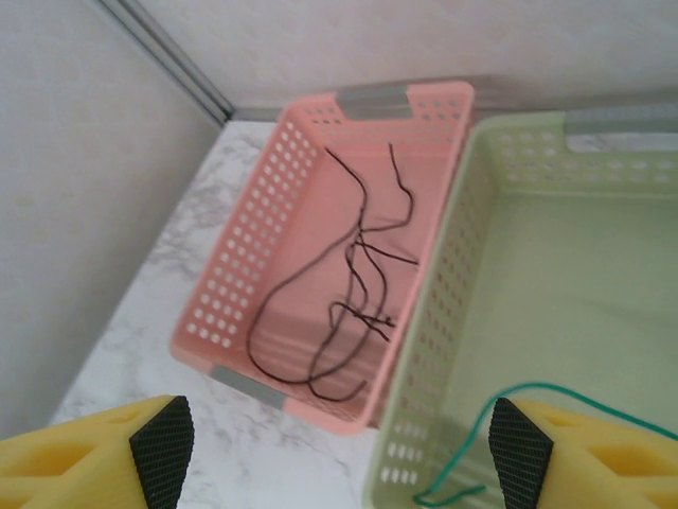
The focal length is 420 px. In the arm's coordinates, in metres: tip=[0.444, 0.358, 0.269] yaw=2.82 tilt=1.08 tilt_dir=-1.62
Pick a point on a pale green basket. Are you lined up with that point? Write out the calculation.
Pale green basket: at (552, 281)
Going straight down, the gripper lands at: (503, 485)
Gap right in the picture ≈ 0.063 m
Gap up in the picture ≈ 0.138 m
Picture right, in the arm's axes = (cos(yaw), sin(yaw)) = (cos(2.82), sin(2.82)) = (-0.949, 0.316)
Picture up, in the arm's axes = (-sin(yaw), cos(yaw)) = (-0.316, -0.949)
Move = gap right × picture right + gap up × picture up = 0.063 × (-0.949, 0.316) + 0.138 × (-0.316, -0.949) = (-0.103, -0.111) m
Target = tip + move = (0.444, 0.358) + (-0.103, -0.111) = (0.341, 0.247) m
Length of the move = √((-0.103)² + (-0.111)²) = 0.151 m
Lined up (within 0.02 m)? 0.151 ≥ 0.02, so no
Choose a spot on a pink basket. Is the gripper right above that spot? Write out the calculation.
Pink basket: at (298, 204)
Going straight down, the gripper lands at: (503, 485)
Gap right in the picture ≈ -0.169 m
Gap up in the picture ≈ 0.287 m
Picture right, in the arm's axes = (cos(yaw), sin(yaw)) = (cos(2.82), sin(2.82)) = (-0.949, 0.316)
Picture up, in the arm's axes = (-sin(yaw), cos(yaw)) = (-0.316, -0.949)
Move = gap right × picture right + gap up × picture up = -0.169 × (-0.949, 0.316) + 0.287 × (-0.316, -0.949) = (0.070, -0.326) m
Target = tip + move = (0.444, 0.358) + (0.070, -0.326) = (0.514, 0.032) m
Length of the move = √(0.070² + (-0.326)²) = 0.333 m
Lined up (within 0.02 m)? 0.333 ≥ 0.02, so no
